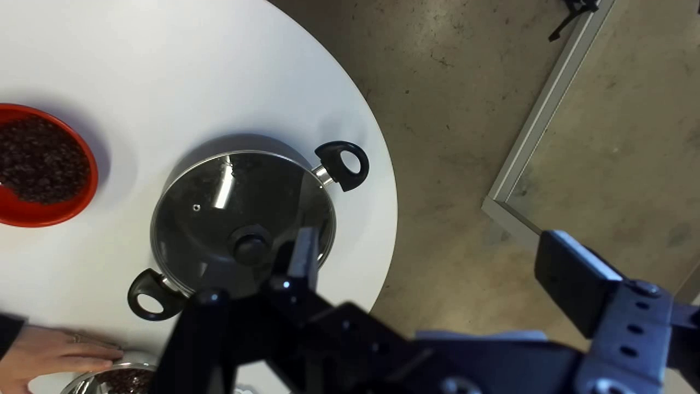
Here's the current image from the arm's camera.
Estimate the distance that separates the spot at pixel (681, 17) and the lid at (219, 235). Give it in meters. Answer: 1.99 meters.
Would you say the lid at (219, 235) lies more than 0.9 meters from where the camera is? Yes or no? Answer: No.
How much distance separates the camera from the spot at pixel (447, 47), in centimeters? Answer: 146 centimeters.
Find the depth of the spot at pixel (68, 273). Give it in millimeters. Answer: 618 millimeters.
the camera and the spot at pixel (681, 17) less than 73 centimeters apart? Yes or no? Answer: No.
